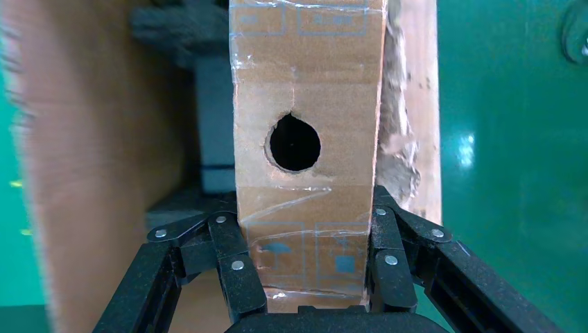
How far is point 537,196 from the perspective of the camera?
42.1 centimetres

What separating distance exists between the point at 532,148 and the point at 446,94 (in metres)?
0.142

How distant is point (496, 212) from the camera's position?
16.83 inches

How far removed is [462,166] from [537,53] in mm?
167

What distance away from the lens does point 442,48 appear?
379 millimetres

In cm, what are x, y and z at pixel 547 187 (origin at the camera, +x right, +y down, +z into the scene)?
(35.1, 2.5, 41.8)

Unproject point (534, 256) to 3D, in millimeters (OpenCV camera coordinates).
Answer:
(352, 128, 442)

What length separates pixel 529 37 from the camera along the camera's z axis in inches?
14.77

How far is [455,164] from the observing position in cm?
41.2

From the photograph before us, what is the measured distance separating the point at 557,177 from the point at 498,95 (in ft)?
0.481

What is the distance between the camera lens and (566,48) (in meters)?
0.376

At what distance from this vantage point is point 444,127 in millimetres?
401

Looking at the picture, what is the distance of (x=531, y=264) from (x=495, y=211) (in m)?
0.106

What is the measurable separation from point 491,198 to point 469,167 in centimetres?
5.8

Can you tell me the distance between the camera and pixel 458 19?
37.2 centimetres

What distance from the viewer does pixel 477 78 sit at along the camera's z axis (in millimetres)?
387

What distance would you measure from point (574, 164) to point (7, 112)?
2.550 ft

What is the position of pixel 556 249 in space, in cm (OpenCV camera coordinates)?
(38.1, 11.6, 43.8)
